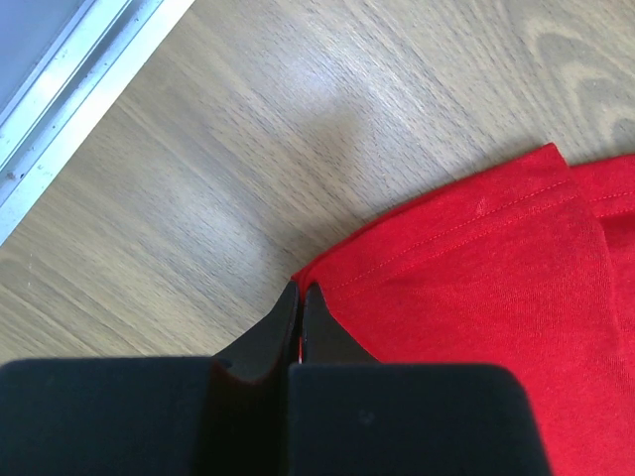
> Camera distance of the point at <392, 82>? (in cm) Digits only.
14.4
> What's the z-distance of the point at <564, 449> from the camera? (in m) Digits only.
0.193
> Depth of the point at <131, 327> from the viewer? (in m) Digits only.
0.171
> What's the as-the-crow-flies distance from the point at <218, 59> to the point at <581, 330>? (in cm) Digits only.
19.1
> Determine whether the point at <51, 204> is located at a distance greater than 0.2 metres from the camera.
no
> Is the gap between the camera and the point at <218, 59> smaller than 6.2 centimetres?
no
